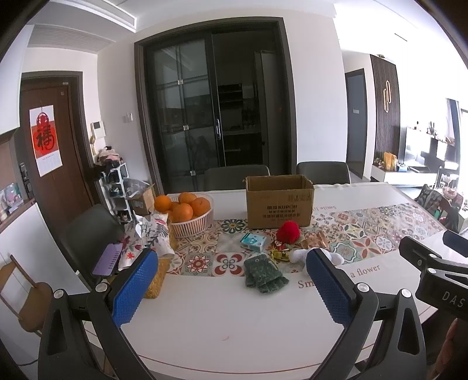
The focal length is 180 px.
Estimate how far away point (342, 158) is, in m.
1.63
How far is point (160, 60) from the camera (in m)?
1.38
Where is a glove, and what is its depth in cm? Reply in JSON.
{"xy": [265, 273], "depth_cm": 41.6}
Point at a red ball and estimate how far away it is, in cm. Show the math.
Position in the image: (289, 232)
Edge pixels: (281, 243), (297, 223)
Span in pixels = sqrt((297 - 281)^2 + (243 - 223)^2) = 26 px
True span: about 7.8 cm
Depth = focal length * true span / span in pixels = 180 * 7.8 / 26 = 54.0 cm
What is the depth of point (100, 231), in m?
0.72
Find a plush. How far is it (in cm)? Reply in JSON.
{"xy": [301, 254], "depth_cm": 45.5}
